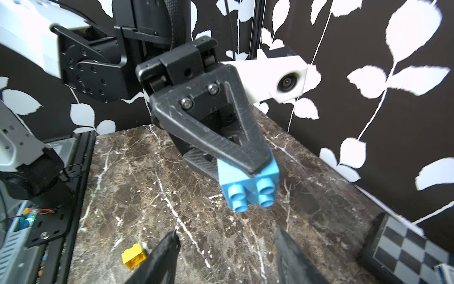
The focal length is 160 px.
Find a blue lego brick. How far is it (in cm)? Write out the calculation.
Position in the image: (245, 190)
Edges: (220, 186), (278, 180)
Apparent size = √((278 - 220)² + (186 - 180)²) = 58 px
True size ≈ 3.2 cm
Depth = focal length · true size / apparent size = 160 · 3.2 / 58 = 8.8 cm
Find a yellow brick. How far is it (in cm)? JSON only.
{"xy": [133, 256], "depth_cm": 30.1}
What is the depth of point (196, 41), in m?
0.118
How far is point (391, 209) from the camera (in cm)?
43.4
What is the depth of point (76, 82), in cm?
17.5
